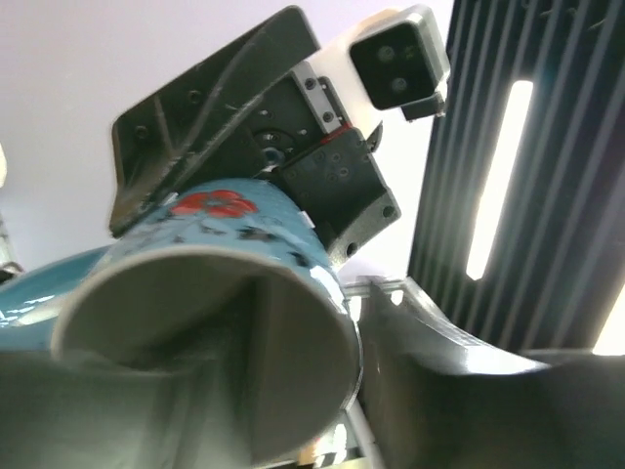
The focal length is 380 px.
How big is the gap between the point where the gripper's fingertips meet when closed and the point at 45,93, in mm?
757

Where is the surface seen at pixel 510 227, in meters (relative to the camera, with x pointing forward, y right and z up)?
(2.251, 1.152, 0.060)

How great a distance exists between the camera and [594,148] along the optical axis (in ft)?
5.53

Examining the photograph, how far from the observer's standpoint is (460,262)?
9.055 ft

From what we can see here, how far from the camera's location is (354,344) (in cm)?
10.7

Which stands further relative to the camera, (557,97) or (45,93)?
(557,97)

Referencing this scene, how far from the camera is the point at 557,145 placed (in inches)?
73.48

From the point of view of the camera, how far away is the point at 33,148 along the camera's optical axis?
70.3 cm

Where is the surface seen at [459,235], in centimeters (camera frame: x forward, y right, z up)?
(272.6, 102.7, 0.9)

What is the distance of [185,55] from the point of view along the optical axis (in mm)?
698

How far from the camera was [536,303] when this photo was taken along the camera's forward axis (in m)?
2.14

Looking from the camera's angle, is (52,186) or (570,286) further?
(570,286)

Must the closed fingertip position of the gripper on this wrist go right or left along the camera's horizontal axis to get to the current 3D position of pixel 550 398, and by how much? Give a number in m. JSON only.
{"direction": "right", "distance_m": 0.022}

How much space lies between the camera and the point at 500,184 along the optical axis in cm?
226.4

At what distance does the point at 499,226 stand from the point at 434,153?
2.684ft

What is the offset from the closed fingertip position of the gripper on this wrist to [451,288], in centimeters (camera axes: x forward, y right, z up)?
(276.1, 103.9, -37.6)

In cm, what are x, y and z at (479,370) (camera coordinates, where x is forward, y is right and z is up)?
(4.2, 1.8, -1.5)

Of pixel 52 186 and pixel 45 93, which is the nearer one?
pixel 45 93

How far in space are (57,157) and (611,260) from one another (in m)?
2.10

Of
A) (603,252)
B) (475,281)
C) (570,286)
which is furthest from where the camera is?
(475,281)

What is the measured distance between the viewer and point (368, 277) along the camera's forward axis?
1.02 m

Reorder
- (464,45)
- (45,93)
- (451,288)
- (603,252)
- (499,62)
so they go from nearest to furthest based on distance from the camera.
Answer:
(45,93)
(603,252)
(499,62)
(464,45)
(451,288)

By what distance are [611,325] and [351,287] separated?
150.0 centimetres

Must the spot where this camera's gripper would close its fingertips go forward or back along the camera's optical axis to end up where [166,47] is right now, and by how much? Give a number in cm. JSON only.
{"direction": "forward", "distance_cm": 53.6}

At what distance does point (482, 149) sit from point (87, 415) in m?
2.62

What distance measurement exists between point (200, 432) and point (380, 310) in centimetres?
5.7

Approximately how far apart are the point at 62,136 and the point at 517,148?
2141 millimetres
